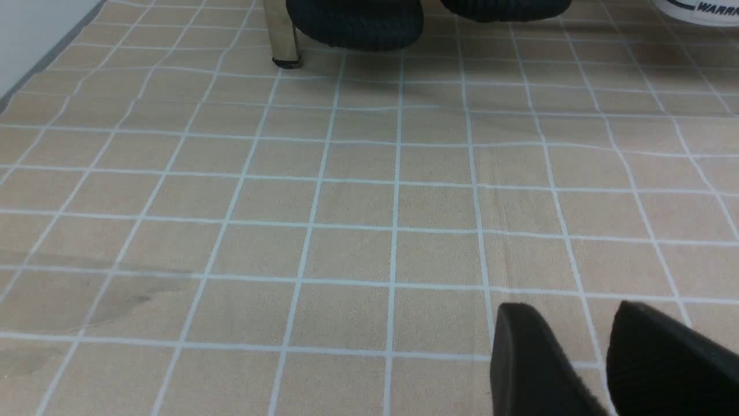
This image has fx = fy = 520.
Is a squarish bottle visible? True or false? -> False
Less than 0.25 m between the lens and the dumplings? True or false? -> Not in the image
